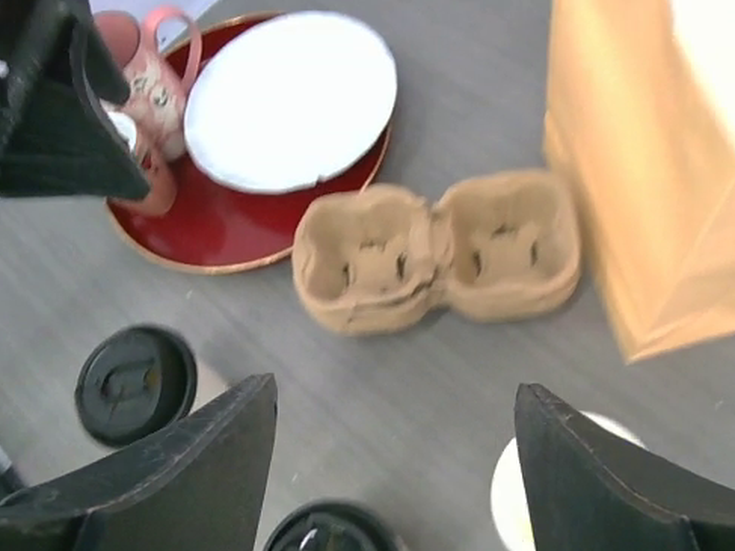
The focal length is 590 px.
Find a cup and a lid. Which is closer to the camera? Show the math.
Cup: pixel (157, 91), depth ≈ 54.1 cm
Lid: pixel (138, 378), depth ≈ 39.4 cm
Depths: 39.4 < 54.1
Closer: lid
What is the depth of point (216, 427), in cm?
10.5
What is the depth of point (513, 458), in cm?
32.9
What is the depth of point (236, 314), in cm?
53.9
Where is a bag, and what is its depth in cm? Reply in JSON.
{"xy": [714, 113], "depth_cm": 22.5}
